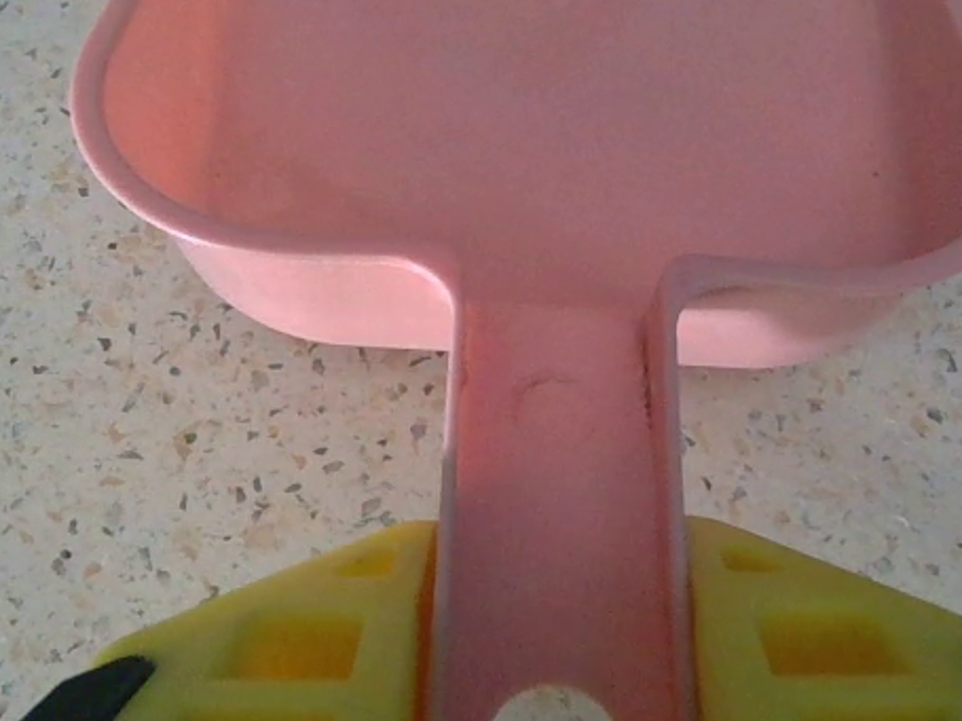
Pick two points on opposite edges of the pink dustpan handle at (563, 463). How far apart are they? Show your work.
True size ≈ 4.2 cm
Opposite edges: (563, 309), (563, 683)
Apparent size = 683 − 309 = 374 px
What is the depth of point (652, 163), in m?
0.151
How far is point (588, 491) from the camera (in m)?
0.090
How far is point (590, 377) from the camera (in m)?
0.098
